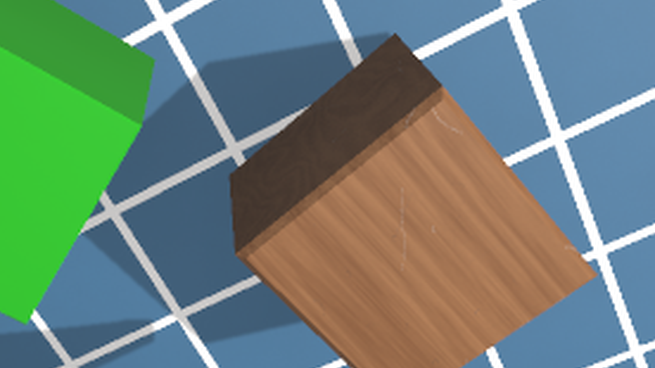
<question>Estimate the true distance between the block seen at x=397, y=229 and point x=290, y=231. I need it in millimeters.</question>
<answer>Roughly 20 millimeters</answer>
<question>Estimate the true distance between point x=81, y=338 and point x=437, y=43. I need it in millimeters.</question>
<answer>Roughly 112 millimeters</answer>
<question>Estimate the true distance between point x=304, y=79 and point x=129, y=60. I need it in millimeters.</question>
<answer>Roughly 40 millimeters</answer>
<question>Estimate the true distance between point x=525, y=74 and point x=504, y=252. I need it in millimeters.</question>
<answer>Roughly 51 millimeters</answer>
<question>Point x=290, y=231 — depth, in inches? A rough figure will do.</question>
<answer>Roughly 6 inches</answer>
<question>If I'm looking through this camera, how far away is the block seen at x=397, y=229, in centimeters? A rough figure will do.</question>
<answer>Roughly 16 centimeters</answer>
